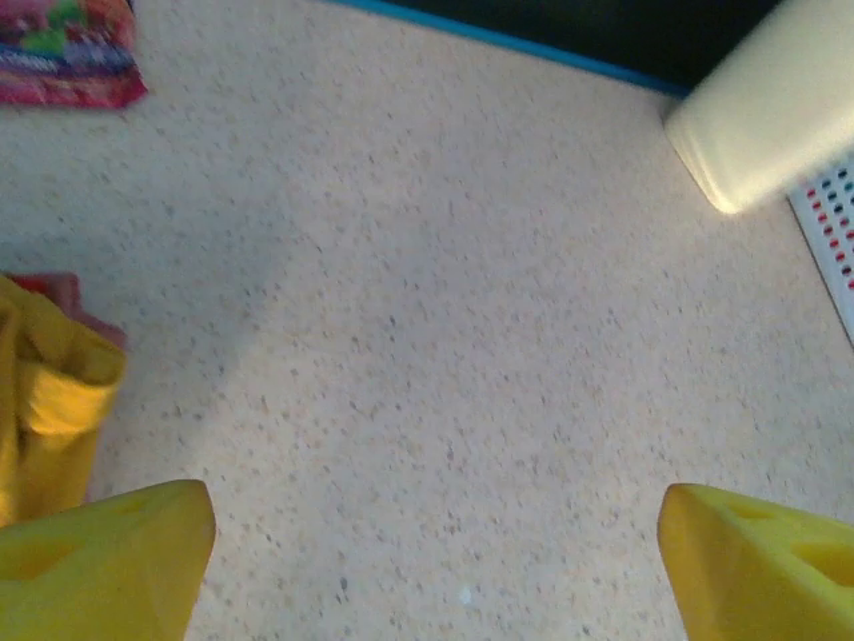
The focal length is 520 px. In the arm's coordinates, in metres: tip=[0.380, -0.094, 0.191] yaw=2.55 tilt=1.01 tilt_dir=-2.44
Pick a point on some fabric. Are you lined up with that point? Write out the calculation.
Fabric: pixel (60, 370)
Going straight down, the gripper lands at: (286, 555)
Error right in the picture ≈ -0.094 m
Error up in the picture ≈ 0.055 m
Picture right, in the arm's axes = (cos(yaw), sin(yaw)) = (cos(2.55), sin(2.55)) = (-0.830, 0.558)
Picture up, in the arm's axes = (-sin(yaw), cos(yaw)) = (-0.558, -0.830)
Move = error right * picture right + error up * picture up = -0.094 * (-0.830, 0.558) + 0.055 * (-0.558, -0.830) = (0.047, -0.098) m
Target = tip + move = (0.380, -0.094) + (0.047, -0.098) = (0.427, -0.192) m
Length of the move = sqrt(0.047^2 + (-0.098)^2) = 0.109 m
Lined up (within 0.02 m)? 0.109 >= 0.02, so no
